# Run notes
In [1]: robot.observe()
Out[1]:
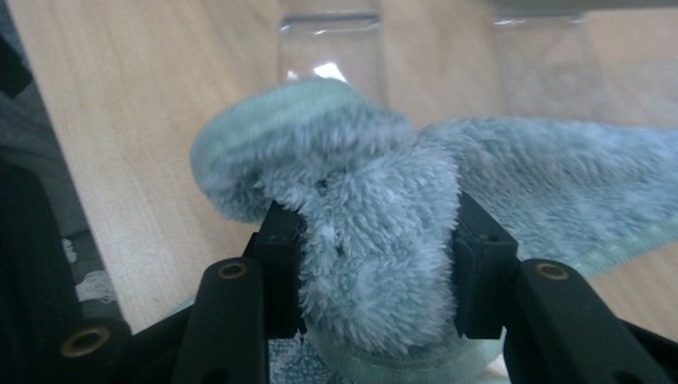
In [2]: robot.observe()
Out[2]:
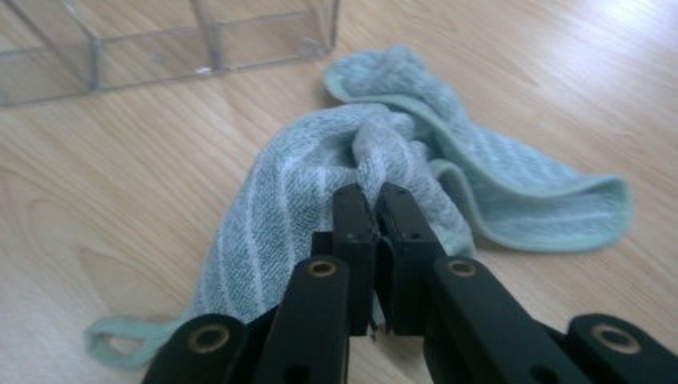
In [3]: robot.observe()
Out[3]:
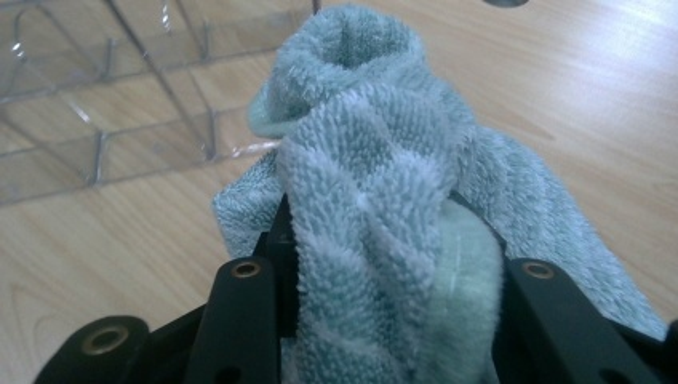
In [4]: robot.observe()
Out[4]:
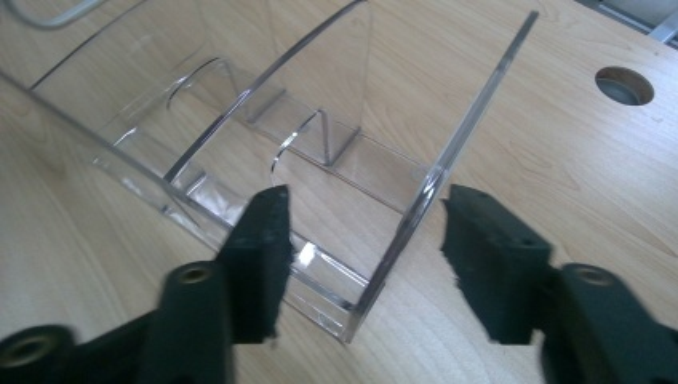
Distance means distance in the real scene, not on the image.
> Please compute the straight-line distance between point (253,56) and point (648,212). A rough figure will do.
35 cm
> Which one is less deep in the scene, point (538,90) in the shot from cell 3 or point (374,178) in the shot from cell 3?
Point (374,178) in the shot from cell 3
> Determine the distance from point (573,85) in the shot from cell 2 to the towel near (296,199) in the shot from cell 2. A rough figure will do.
24 cm
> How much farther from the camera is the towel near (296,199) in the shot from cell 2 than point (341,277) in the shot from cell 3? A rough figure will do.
5 cm
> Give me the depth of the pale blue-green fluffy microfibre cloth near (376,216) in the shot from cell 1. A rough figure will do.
8 cm
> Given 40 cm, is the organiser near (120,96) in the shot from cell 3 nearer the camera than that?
Yes
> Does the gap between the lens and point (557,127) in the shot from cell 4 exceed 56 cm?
No
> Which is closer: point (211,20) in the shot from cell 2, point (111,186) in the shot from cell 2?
Point (111,186) in the shot from cell 2
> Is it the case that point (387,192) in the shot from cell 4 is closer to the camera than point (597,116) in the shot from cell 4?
Yes
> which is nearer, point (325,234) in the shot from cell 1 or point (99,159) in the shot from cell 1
Point (325,234) in the shot from cell 1
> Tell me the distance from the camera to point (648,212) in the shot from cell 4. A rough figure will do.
26 cm
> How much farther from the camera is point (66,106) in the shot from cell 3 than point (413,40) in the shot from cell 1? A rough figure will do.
10 cm
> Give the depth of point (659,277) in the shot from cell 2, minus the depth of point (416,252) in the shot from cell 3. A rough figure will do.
14 cm
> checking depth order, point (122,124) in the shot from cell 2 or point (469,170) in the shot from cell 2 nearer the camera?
Point (469,170) in the shot from cell 2
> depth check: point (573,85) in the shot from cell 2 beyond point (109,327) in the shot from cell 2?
Yes
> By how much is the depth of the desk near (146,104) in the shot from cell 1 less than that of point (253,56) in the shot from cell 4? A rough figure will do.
17 cm
